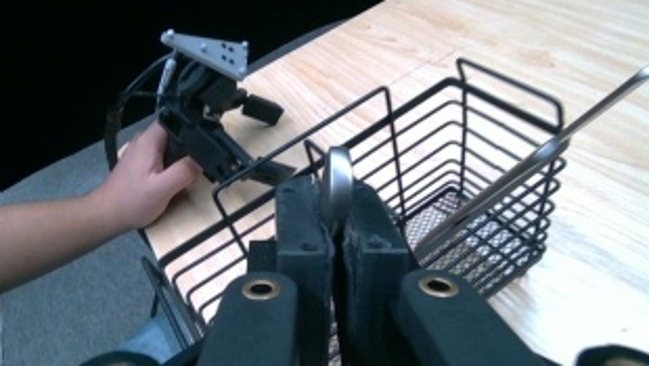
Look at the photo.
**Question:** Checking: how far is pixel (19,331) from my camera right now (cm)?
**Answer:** 118.7 centimeters

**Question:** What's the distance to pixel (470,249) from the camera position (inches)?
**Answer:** 12.9 inches

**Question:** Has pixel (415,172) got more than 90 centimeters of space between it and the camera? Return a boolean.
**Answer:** false

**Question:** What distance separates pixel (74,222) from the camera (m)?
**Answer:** 0.384 meters

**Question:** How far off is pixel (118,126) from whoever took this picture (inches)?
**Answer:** 16.3 inches

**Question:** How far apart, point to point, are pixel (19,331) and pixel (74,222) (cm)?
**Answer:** 108.5 centimeters

